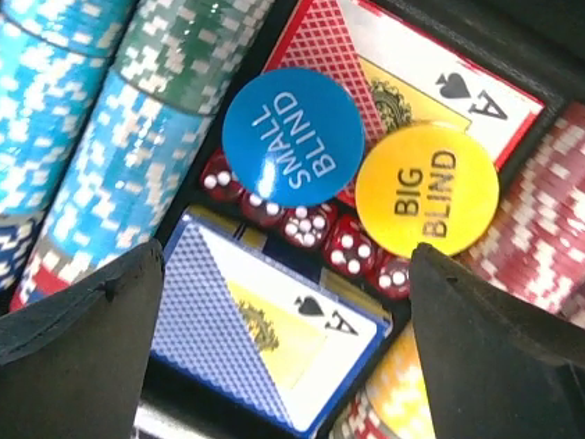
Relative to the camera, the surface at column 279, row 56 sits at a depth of 18.6 centimeters.
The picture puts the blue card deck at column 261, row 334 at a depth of 22.0 centimeters.
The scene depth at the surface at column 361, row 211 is 19.8 centimeters.
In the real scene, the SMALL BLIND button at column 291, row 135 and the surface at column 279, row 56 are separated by 2.8 centimeters, point to point.
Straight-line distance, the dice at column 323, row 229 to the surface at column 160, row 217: 6.2 centimeters.
